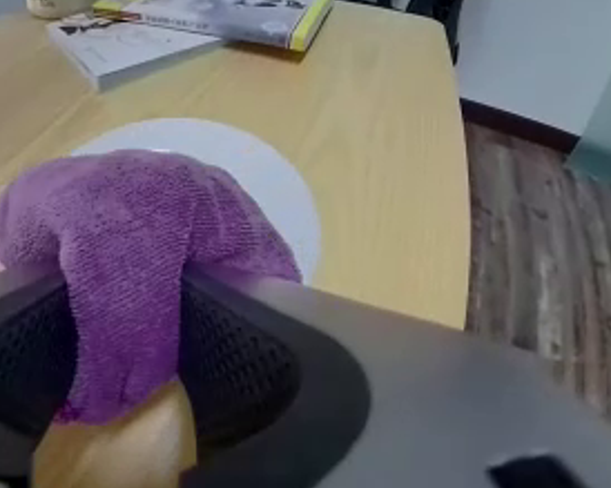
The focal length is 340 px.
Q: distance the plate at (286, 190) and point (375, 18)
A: 32 centimeters
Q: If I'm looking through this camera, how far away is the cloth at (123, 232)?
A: 9 centimeters
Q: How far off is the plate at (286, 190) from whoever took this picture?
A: 20 centimeters
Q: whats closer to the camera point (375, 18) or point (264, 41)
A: Point (264, 41)
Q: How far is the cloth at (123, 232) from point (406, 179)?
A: 19 centimeters
